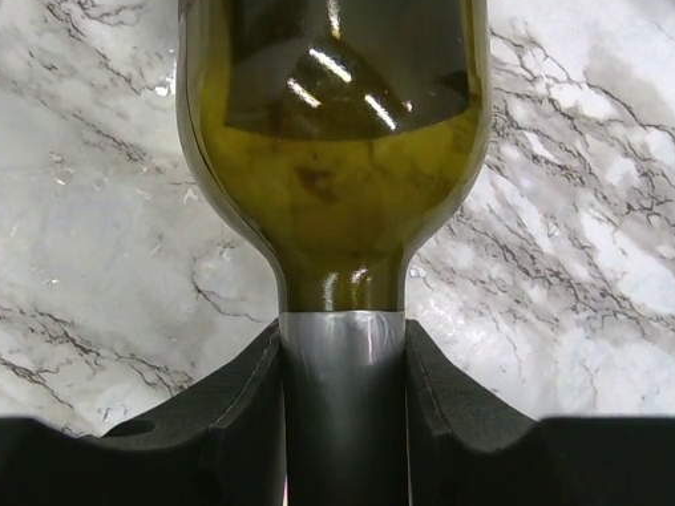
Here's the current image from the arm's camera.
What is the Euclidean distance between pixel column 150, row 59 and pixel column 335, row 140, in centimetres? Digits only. 14.9
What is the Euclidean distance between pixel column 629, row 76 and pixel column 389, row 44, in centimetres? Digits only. 19.7
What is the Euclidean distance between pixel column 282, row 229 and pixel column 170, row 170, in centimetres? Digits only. 12.7
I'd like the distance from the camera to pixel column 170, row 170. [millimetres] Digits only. 219
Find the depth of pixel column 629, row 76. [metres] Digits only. 0.245
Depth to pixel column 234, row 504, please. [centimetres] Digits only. 8.2
